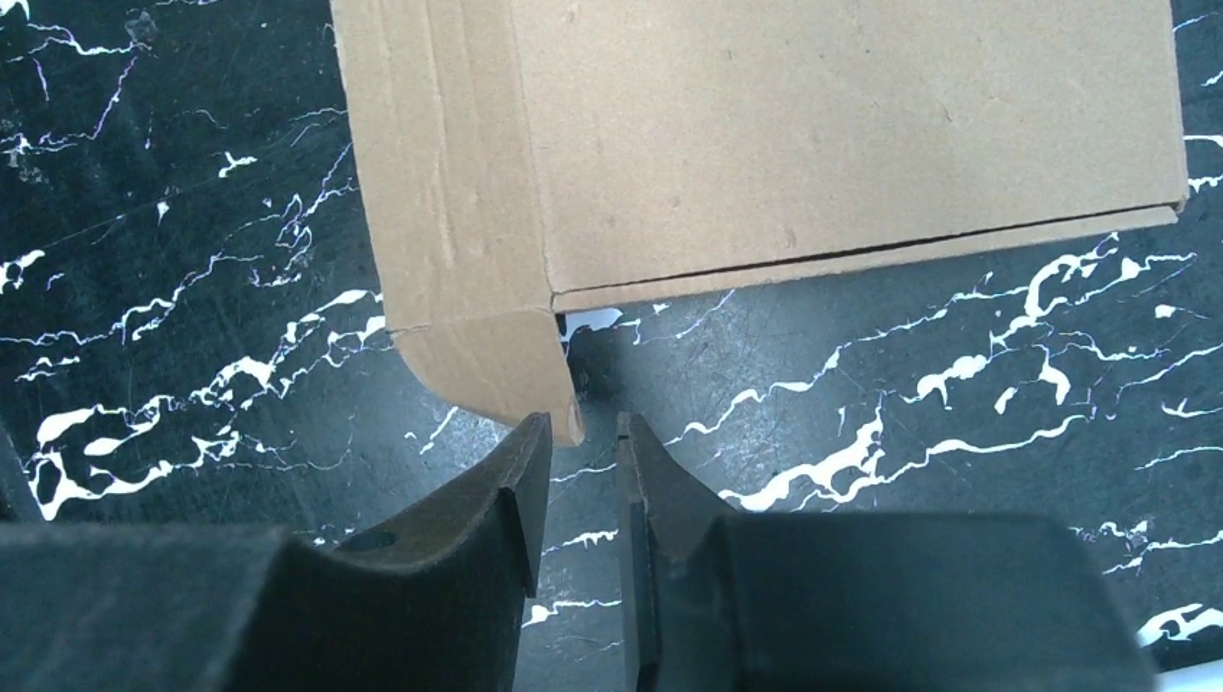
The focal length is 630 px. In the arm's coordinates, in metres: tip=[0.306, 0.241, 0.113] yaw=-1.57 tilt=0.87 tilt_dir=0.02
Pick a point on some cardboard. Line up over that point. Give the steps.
Cardboard: at (626, 150)
Spot straight below the gripper: (596, 396)
Gap right in the image ≈ 0.012 m
Gap up in the image ≈ 0.075 m
Image right, in the arm's axes = (cos(yaw), sin(yaw)) = (cos(-1.57), sin(-1.57)) = (0.001, -1.000)
Image up, in the arm's axes = (-sin(yaw), cos(yaw)) = (1.000, 0.001)
Move = gap right · image right + gap up · image up = 0.012 · (0.001, -1.000) + 0.075 · (1.000, 0.001) = (0.075, -0.012) m
Goal = tip + move = (0.306, 0.241) + (0.075, -0.012) = (0.381, 0.229) m
Distance to move = √(0.075² + (-0.012)²) = 0.076 m
Lined up to begin with (within 0.02 m)? 0.076 ≥ 0.02, so no
